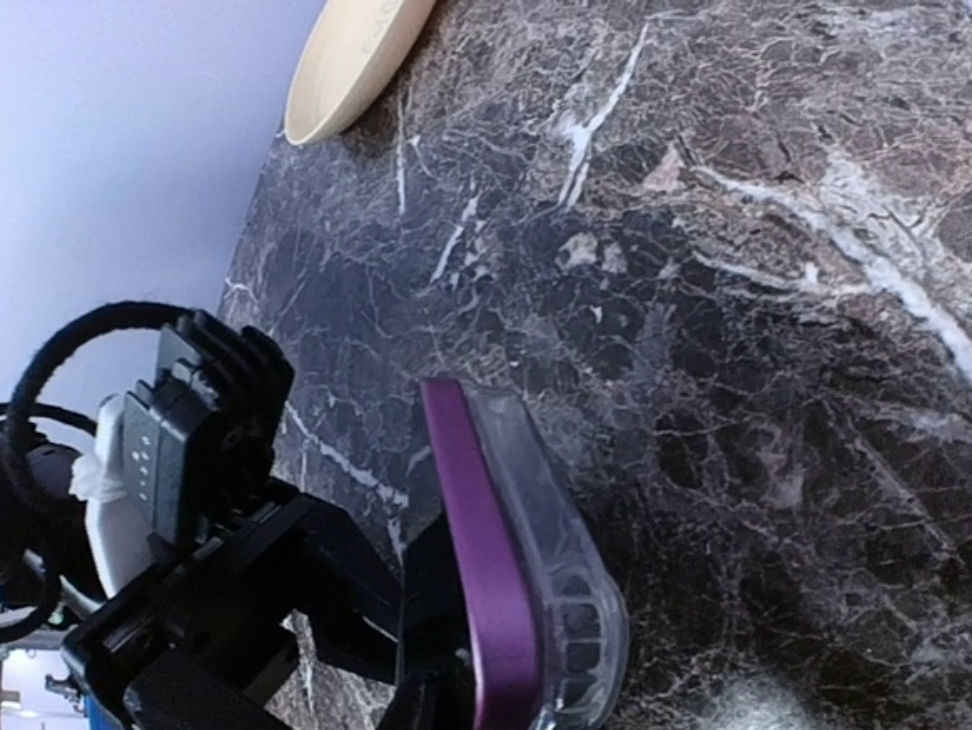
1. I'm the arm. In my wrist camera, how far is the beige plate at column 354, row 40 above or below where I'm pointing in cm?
17.4 centimeters up.
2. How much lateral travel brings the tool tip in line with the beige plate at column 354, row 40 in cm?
10.2 centimeters to the left.
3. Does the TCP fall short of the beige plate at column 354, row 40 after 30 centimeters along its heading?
Yes.
